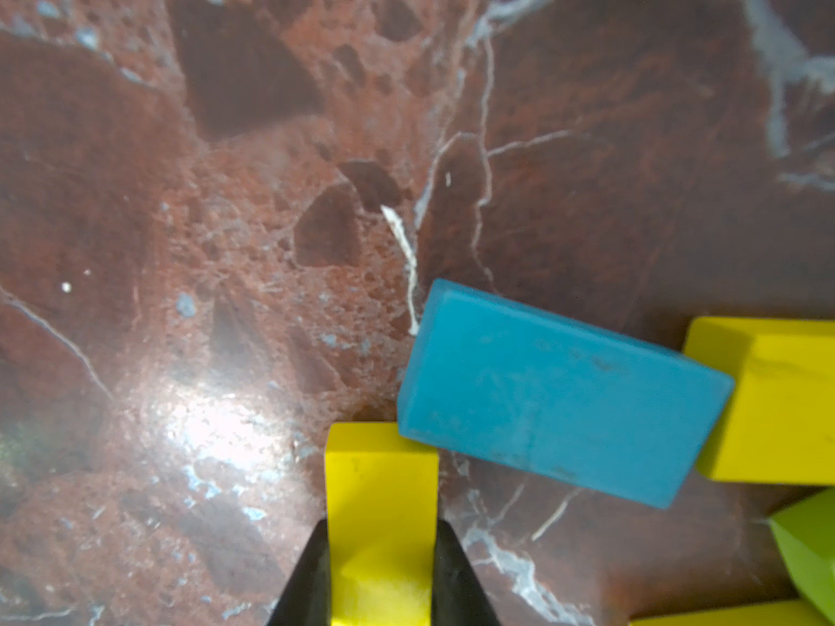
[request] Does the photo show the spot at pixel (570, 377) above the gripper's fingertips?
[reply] yes
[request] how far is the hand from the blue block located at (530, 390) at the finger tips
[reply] 5.4 cm
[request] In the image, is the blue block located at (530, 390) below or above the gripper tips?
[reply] above
